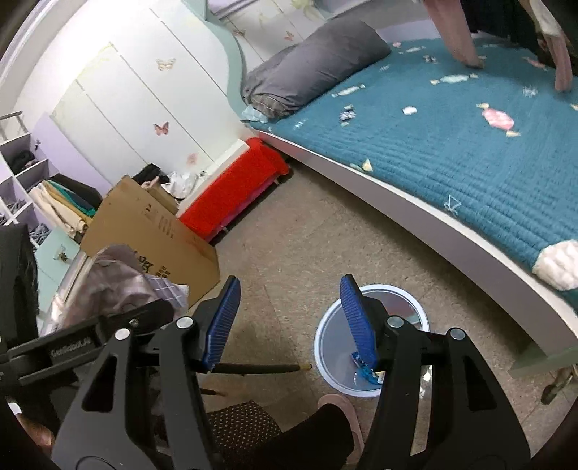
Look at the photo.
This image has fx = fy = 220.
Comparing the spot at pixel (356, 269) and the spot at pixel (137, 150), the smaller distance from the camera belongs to the spot at pixel (356, 269).
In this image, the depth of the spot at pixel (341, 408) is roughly 45.4 centimetres.
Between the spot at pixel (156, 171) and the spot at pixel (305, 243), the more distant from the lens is the spot at pixel (156, 171).
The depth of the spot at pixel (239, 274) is 120.2 centimetres.
